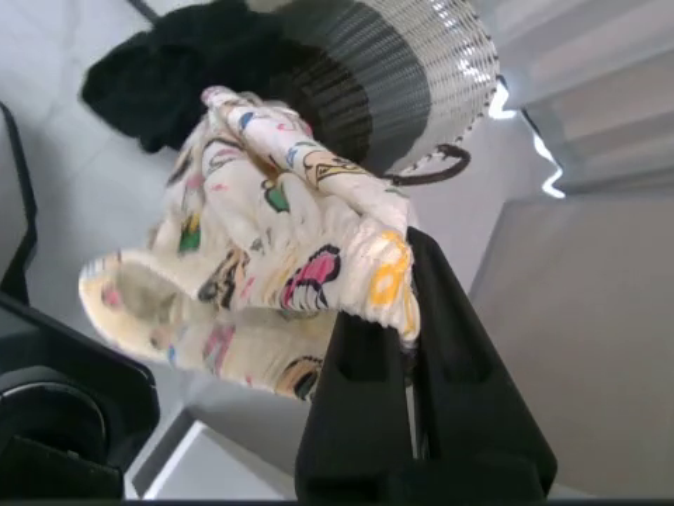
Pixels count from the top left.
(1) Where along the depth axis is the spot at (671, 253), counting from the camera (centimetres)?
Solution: Around 101.4 centimetres.
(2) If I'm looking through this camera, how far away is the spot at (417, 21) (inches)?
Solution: 30.8 inches from the camera.
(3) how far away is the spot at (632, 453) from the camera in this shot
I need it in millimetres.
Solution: The spot at (632, 453) sits about 836 millimetres away.
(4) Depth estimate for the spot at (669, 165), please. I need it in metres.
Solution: It's about 1.343 metres away.
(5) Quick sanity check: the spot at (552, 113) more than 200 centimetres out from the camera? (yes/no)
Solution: No.
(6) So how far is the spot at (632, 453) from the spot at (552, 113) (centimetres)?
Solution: Just about 105.5 centimetres.
